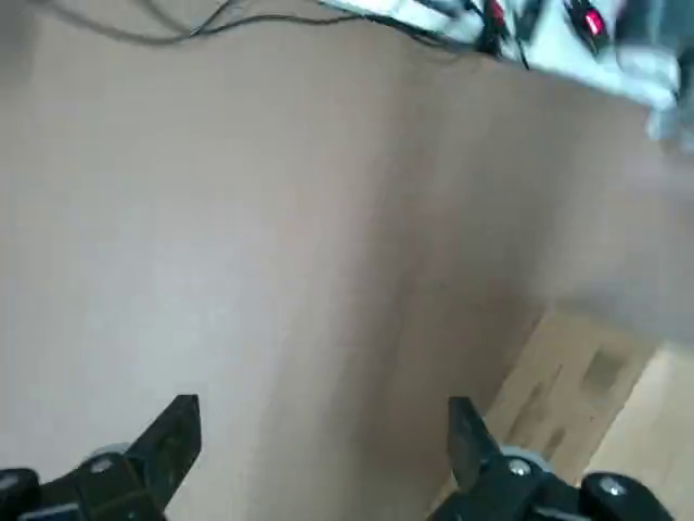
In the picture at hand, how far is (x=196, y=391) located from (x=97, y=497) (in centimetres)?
54.2

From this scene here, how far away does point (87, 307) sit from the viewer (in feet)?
1.842

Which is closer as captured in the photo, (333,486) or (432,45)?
(432,45)

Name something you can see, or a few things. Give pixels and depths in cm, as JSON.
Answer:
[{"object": "box", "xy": [586, 396], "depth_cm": 47.0}]

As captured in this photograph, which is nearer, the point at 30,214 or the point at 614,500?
the point at 614,500

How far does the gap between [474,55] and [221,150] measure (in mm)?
365

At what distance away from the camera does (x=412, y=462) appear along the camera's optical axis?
0.621 m

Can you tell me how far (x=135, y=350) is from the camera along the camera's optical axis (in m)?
0.572

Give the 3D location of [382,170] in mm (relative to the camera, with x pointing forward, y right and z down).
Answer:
(575, 46, -130)

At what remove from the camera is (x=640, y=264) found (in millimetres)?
616

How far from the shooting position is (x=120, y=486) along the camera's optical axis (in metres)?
0.087

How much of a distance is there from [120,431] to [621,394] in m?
0.626

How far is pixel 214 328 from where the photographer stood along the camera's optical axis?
578mm

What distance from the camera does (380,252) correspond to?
58.6 cm

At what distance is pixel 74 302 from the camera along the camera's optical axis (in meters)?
0.559

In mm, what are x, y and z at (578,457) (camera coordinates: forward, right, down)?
(439, 242, 201)

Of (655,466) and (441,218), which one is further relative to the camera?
(441,218)

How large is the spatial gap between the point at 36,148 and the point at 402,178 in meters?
0.479
